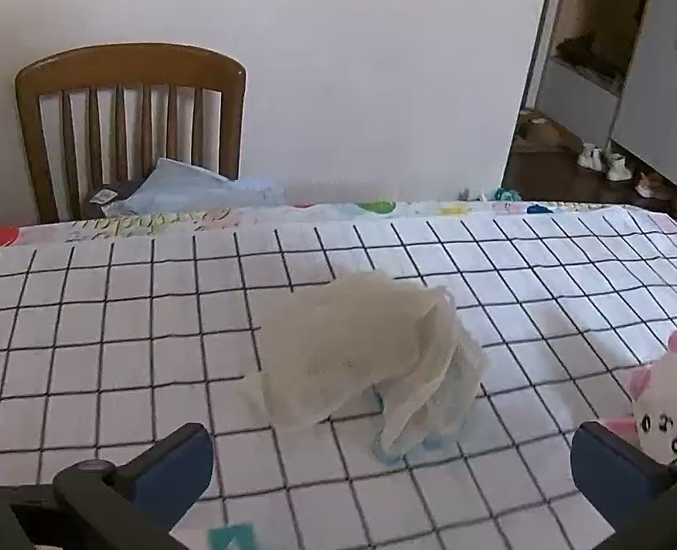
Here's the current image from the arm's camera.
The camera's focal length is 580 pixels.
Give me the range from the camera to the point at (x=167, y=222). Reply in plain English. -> The point at (x=167, y=222) appears at a camera distance of 54.2 cm.
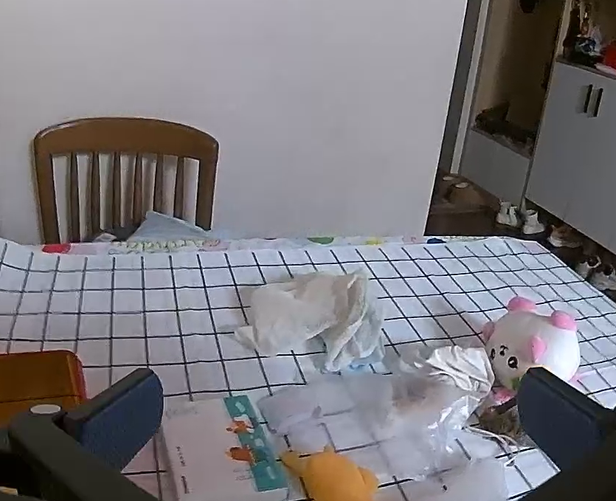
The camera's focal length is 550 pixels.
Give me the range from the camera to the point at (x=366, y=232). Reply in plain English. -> The point at (x=366, y=232) appears at a camera distance of 170.0 cm.
